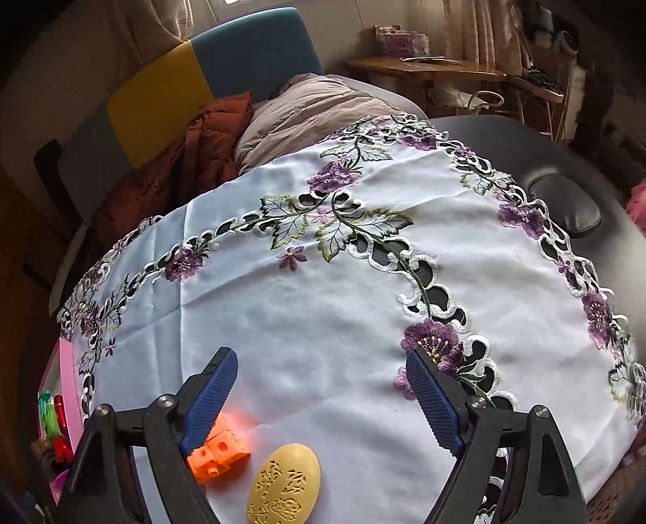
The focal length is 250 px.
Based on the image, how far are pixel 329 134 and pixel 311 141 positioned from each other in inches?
1.36

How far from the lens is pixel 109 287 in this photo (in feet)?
0.961

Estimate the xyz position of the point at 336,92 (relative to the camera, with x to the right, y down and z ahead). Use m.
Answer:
(0.033, -0.410, 0.420)

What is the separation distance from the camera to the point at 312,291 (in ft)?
0.693

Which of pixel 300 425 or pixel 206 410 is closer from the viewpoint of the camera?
pixel 206 410

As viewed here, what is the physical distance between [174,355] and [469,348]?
258 millimetres

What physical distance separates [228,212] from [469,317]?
29.9 centimetres

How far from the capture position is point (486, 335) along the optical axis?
152mm

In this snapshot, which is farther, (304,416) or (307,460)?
(304,416)

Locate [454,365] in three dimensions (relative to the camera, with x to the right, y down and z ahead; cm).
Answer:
(9.2, 5.8, 14.8)

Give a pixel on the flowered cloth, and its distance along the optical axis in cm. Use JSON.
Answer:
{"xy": [323, 315], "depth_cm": 19.7}

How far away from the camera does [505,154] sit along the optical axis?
256 millimetres

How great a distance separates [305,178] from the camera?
0.987 ft

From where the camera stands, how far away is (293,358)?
18.3cm

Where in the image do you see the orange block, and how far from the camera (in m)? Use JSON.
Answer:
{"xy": [220, 452], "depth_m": 0.131}

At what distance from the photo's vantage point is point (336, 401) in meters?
0.158

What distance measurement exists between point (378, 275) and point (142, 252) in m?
0.348

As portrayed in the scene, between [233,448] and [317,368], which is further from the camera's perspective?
[317,368]

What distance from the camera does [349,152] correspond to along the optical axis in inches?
12.10
